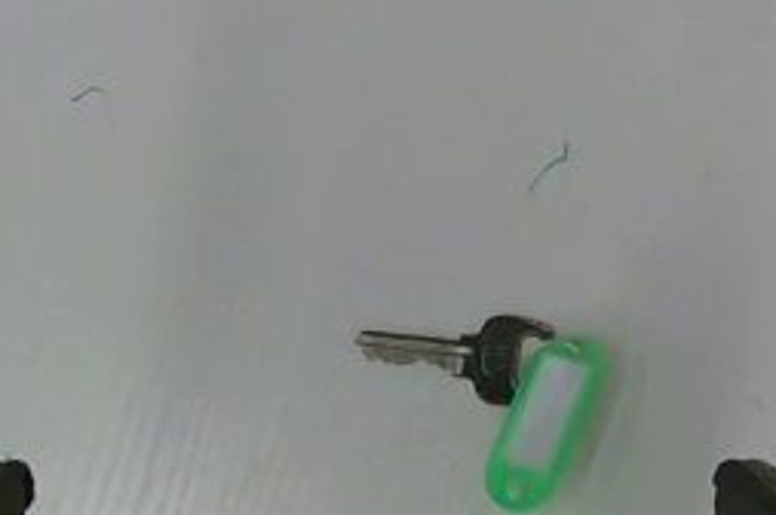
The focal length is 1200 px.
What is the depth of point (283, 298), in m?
0.330
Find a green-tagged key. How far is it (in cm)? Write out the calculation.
Pixel: (559, 390)
Endpoints: (514, 509), (580, 341)
Span in pixels = √((580 - 514)² + (509 - 341)²) = 180 px
Actual span ≈ 4.6 cm
Distance = focal length × actual span / span in pixels = 1200 × 4.6 / 180 = 30.7 cm
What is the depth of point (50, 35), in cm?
35.2
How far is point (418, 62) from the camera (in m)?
0.335
